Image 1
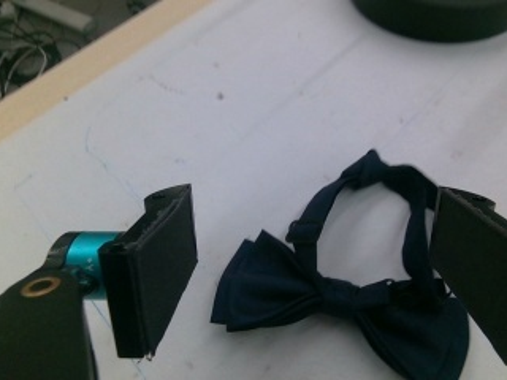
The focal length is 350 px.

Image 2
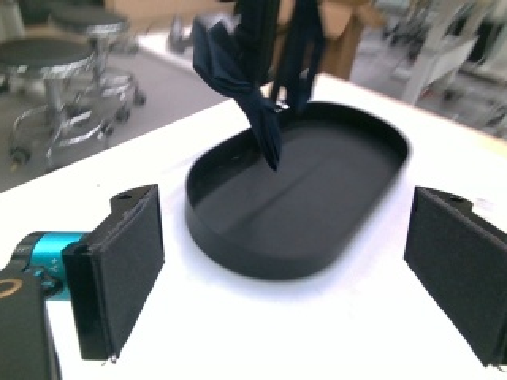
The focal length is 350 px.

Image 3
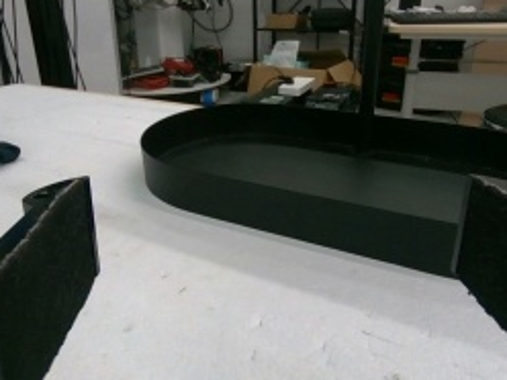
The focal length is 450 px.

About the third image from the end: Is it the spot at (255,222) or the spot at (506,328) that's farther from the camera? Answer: the spot at (255,222)
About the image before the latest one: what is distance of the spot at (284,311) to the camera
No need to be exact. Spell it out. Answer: twenty-five centimetres
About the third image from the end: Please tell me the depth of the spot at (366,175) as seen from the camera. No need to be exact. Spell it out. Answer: twenty centimetres
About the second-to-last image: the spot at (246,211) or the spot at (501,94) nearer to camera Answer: the spot at (246,211)
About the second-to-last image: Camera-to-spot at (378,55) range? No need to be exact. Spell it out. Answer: three hundred thirty centimetres
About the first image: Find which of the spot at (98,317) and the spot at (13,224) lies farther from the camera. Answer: the spot at (13,224)
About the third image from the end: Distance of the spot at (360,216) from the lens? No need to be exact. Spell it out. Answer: nineteen centimetres
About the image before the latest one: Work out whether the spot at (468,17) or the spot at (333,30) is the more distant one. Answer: the spot at (468,17)
